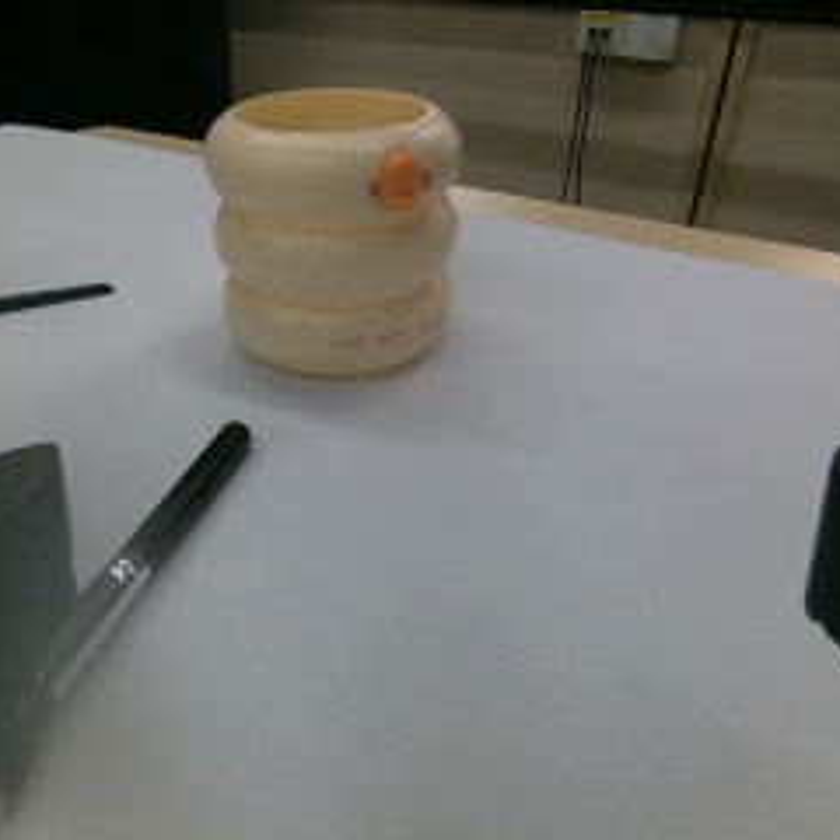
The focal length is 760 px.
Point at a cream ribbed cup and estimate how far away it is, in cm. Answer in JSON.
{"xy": [330, 159], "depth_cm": 26.5}
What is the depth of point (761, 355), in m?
0.334
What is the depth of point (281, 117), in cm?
32.7
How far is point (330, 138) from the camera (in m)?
0.269
